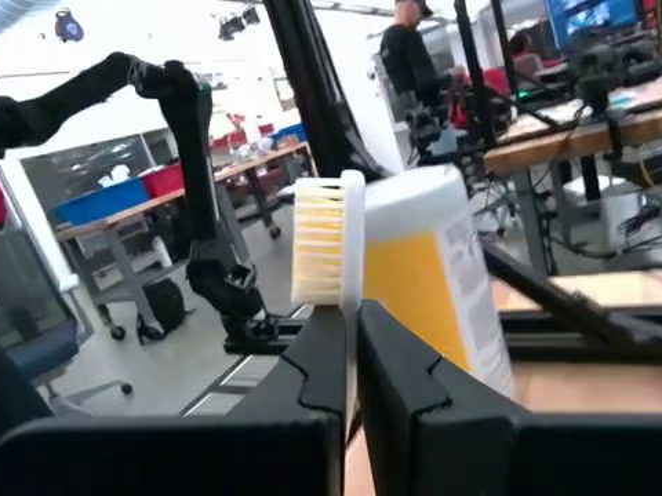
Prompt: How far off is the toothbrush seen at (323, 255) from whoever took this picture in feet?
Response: 0.3

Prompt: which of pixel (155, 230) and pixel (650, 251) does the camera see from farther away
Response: pixel (155, 230)

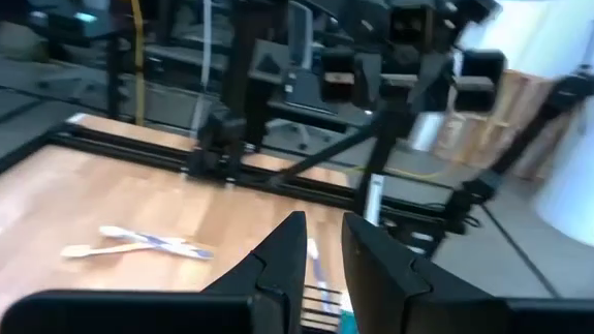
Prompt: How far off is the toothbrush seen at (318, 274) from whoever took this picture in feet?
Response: 2.0

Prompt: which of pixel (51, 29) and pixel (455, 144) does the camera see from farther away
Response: pixel (455, 144)

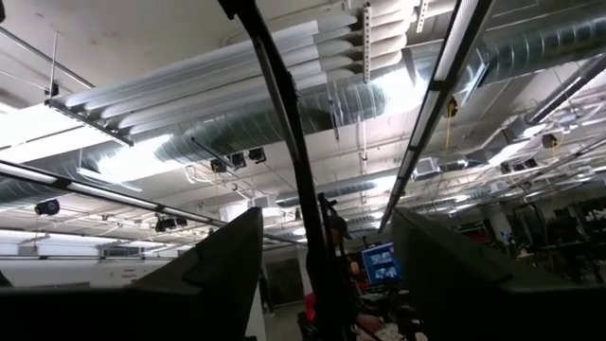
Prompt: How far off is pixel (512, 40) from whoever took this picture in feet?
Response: 8.1

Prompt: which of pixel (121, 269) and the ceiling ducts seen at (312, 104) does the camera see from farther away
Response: pixel (121, 269)

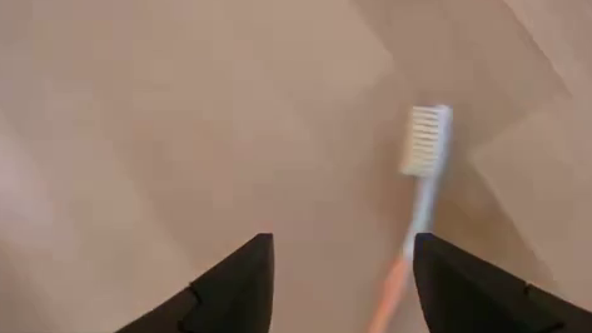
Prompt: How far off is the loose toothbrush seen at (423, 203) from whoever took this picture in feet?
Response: 0.6

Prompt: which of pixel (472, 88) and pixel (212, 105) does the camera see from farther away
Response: pixel (212, 105)

